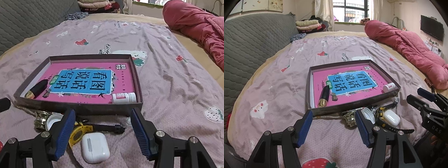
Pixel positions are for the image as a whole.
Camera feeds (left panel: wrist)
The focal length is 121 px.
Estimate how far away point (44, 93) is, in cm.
29.0
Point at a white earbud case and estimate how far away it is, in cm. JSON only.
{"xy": [95, 148], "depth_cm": 17.2}
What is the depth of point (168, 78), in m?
0.33
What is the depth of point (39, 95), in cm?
28.4
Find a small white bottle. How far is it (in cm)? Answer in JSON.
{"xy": [124, 98], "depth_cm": 23.0}
